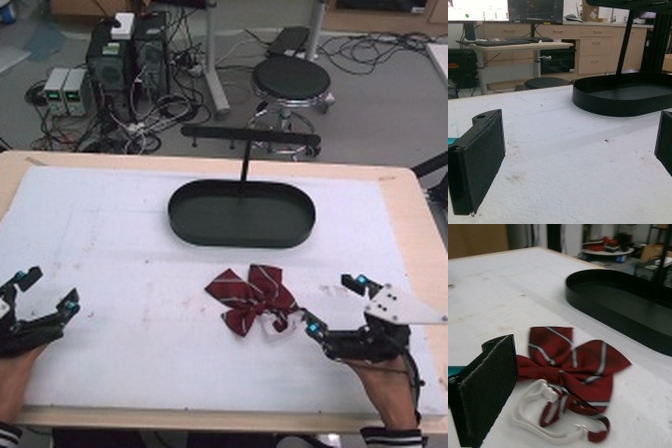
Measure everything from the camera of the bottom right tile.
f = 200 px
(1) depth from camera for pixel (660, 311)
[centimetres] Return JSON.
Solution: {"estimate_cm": 34.6}
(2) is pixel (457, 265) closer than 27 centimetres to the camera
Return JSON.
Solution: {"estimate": false}
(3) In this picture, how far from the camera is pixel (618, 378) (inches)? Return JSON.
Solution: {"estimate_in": 8.8}
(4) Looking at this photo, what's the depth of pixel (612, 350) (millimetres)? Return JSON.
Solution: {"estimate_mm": 250}
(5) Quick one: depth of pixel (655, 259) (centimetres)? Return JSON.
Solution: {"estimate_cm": 169.2}
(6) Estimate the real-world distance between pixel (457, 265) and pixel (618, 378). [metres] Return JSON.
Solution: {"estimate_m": 0.516}
